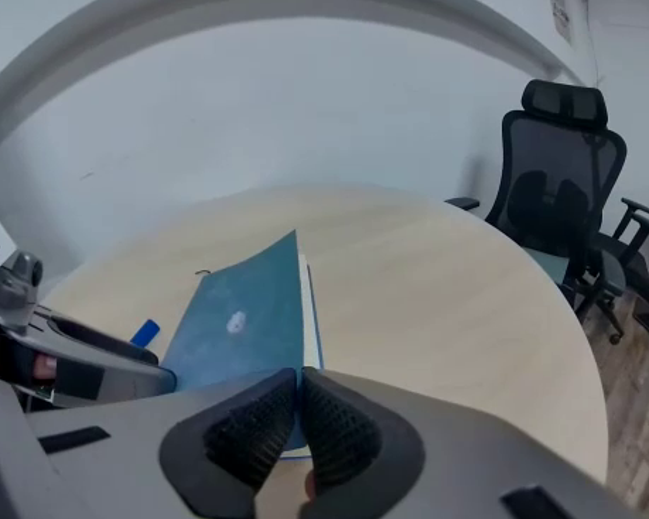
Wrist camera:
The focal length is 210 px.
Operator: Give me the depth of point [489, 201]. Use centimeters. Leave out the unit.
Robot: 116.2
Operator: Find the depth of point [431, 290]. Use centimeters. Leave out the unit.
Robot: 23.2
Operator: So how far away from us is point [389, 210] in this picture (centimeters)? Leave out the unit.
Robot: 43.8
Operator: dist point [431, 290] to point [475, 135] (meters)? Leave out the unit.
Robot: 1.168
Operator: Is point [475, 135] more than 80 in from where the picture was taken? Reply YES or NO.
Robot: NO
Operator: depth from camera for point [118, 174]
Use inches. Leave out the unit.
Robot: 21.2
